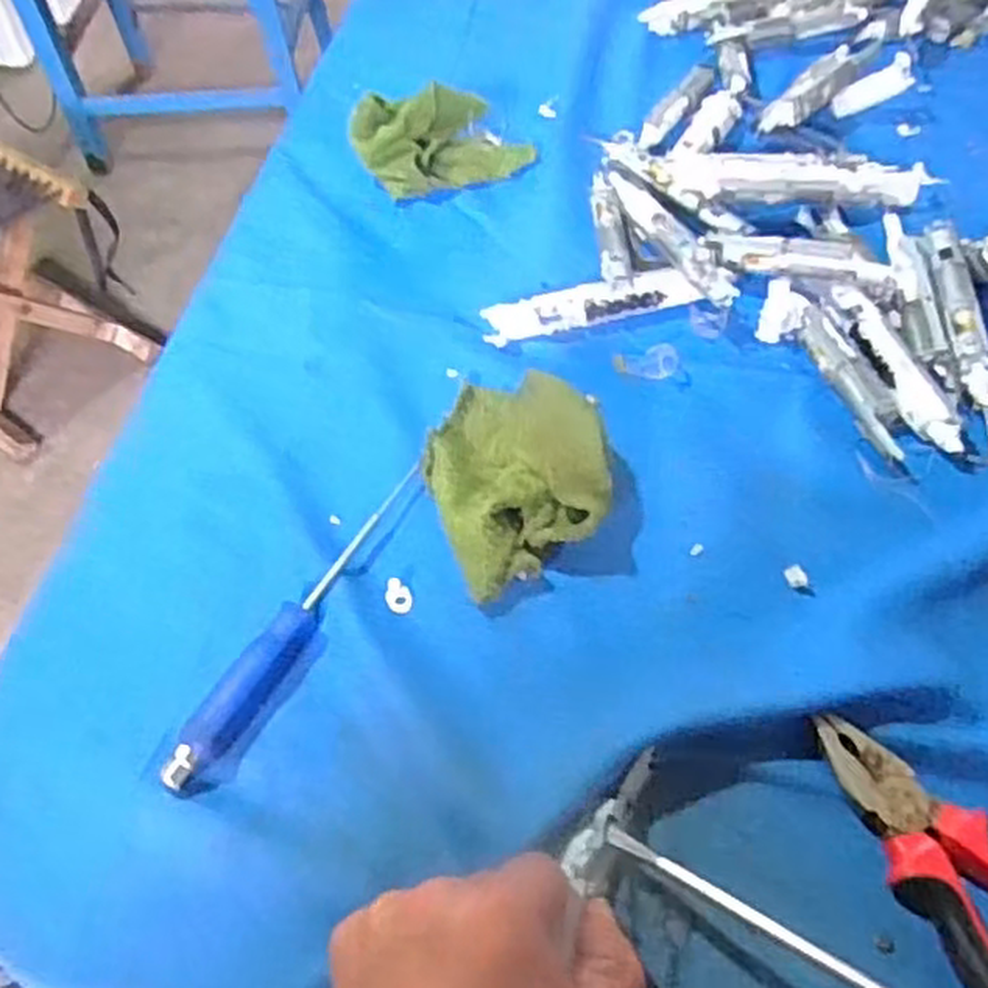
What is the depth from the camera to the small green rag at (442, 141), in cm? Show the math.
Edge pixels: (374, 178), (532, 145)
Actual size across the line of sight ≈ 10.7 cm
Apparent size = √((532 - 374)² + (178 - 145)²) = 161 px
Focal length ≈ 950 px
Distance = focal length × actual size / apparent size = 950 × 10.7 / 161 = 63.1 cm
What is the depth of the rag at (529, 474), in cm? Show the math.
Edge pixels: (464, 386), (540, 574)
Actual size across the line of sight ≈ 10.1 cm
Apparent size = √((540 - 464)² + (574 - 386)²) = 203 px
Distance = focal length × actual size / apparent size = 950 × 10.1 / 203 = 47.3 cm
